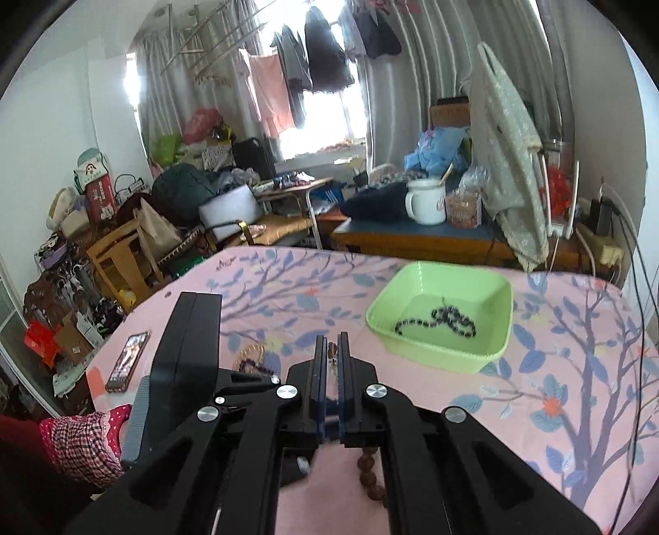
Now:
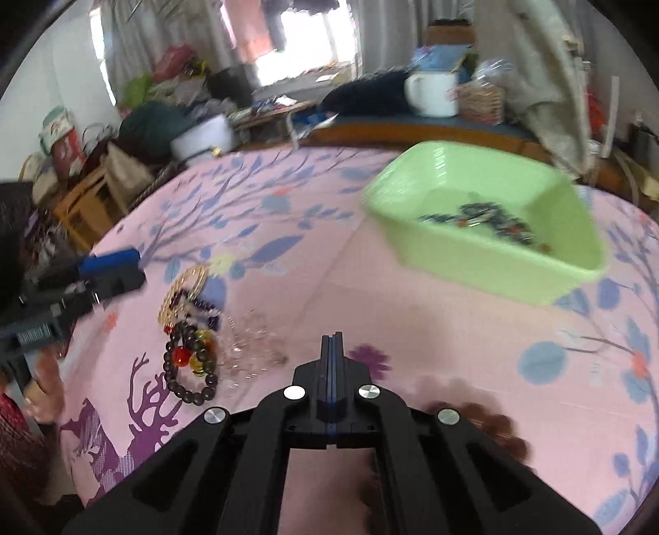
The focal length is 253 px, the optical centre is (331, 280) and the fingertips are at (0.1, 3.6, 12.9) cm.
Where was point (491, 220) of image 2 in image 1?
[449, 321]
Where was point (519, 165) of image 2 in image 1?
[477, 274]
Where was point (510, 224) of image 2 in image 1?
[463, 322]
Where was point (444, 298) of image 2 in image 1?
[409, 372]
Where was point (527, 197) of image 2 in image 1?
[482, 296]
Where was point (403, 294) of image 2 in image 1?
[387, 371]
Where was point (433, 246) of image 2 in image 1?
[405, 346]
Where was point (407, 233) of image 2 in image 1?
[390, 339]
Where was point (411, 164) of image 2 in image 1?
[399, 284]
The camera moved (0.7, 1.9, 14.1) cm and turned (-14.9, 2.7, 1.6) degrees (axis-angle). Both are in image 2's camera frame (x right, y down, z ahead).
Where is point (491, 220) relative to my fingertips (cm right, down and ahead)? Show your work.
Same point in image 1: (449, 321)
Lens distortion: too large to triangulate
Depth ≈ 18.5 cm
Right of the camera ≈ 14.0 cm
Down from the camera ≈ -5.2 cm
Offset = (right, down, depth) - fingertips = (14.0, -5.2, 18.5) - (0.1, 3.6, 12.9) = (13.9, -8.8, 5.6) cm
Would closing now pinch that exact spot? no
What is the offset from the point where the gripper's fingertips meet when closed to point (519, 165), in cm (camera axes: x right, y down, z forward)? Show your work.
Same point in image 1: (477, 274)
Lens distortion: too large to triangulate
Depth ≈ 18.3 cm
Right of the camera ≈ 18.9 cm
Down from the camera ≈ -11.6 cm
Offset = (right, down, depth) - fingertips = (18.9, -11.6, 18.3) - (0.1, 3.6, 12.9) = (18.8, -15.2, 5.4) cm
Would closing now pinch that exact spot? no
